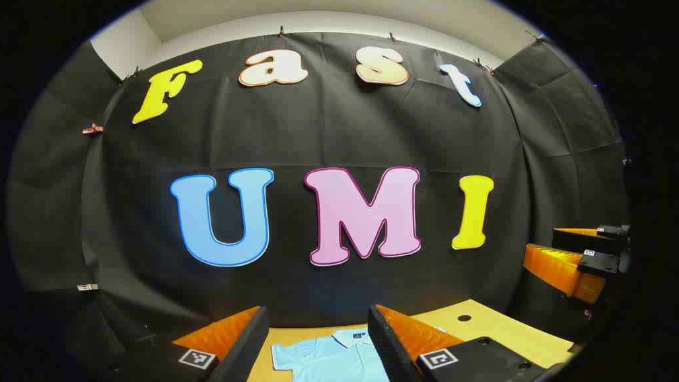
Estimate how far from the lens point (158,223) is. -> 483 mm.
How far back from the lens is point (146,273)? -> 449 mm.
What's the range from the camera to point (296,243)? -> 555 mm.
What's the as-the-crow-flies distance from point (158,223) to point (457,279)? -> 1070 mm.
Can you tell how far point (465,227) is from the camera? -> 644 mm.
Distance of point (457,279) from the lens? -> 638 mm.
